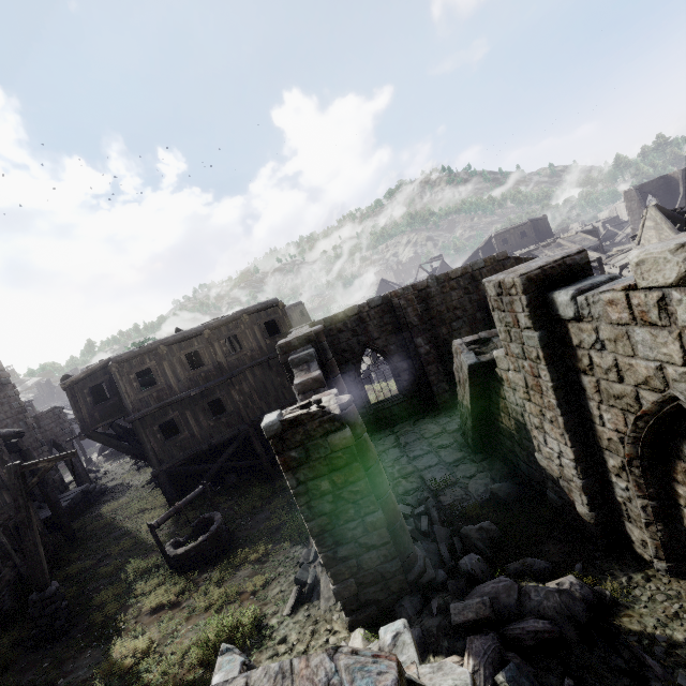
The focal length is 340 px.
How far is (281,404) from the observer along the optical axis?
19.6 m

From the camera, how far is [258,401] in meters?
19.0

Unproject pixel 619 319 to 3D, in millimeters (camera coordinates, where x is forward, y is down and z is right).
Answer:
(4660, -313, 3750)

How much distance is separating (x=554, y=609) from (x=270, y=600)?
20.7ft

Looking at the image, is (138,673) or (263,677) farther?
(138,673)

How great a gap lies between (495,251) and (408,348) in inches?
1734

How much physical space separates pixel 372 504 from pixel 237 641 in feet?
13.8

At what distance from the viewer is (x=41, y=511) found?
19.8 metres

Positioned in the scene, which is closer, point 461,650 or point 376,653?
point 376,653

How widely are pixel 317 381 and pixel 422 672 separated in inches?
291

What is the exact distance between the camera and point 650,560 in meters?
5.89

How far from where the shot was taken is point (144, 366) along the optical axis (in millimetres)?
16688

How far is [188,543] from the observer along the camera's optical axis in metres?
11.8

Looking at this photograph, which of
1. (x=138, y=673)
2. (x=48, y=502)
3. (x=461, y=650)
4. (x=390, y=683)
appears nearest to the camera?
(x=390, y=683)

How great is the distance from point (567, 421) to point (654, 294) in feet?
9.79

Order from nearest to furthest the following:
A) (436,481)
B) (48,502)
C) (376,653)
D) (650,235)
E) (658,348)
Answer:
(376,653) < (658,348) < (436,481) < (48,502) < (650,235)

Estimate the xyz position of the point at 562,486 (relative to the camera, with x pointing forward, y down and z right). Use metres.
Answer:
(7.12, 2.97, 4.55)

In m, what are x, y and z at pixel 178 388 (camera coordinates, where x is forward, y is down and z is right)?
(17.34, 2.30, -8.32)

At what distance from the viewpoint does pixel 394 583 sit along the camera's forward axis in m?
6.30

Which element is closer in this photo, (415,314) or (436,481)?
(436,481)

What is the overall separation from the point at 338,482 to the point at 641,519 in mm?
5047

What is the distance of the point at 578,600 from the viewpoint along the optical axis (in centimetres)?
516

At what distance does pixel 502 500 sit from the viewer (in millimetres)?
9219
